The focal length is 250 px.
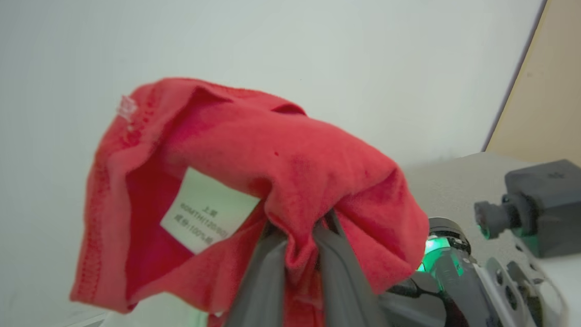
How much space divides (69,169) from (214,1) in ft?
1.26

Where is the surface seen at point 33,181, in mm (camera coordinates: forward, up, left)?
(398, -28, 417)

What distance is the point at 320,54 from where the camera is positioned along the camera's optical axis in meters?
0.63

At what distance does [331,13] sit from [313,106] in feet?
0.72

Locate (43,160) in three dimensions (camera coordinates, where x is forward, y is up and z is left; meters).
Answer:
(0.397, 0.006, 0.396)

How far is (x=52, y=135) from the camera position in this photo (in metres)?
0.40

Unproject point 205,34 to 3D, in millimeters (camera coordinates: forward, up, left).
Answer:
(474, 235, 154)

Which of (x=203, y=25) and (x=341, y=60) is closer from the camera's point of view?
(x=203, y=25)

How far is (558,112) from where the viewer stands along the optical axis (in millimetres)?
1143

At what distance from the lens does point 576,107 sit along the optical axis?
3.572 feet

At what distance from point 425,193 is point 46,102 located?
2.658ft

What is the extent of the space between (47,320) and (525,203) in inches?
29.93

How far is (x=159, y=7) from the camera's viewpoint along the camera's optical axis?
1.382 feet

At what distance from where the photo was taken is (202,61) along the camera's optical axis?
1.599 ft

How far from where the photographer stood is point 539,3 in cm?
124.0

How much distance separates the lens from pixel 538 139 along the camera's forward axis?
3.998 ft

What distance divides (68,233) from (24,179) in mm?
121

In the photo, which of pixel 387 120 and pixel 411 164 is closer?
pixel 387 120

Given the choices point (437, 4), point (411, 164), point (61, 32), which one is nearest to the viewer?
point (61, 32)

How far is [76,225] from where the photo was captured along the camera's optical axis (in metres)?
0.45

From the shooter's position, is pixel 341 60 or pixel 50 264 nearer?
pixel 50 264

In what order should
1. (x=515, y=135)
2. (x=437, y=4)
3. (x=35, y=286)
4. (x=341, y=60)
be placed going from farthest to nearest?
(x=515, y=135)
(x=437, y=4)
(x=341, y=60)
(x=35, y=286)

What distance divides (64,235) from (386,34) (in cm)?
89.4
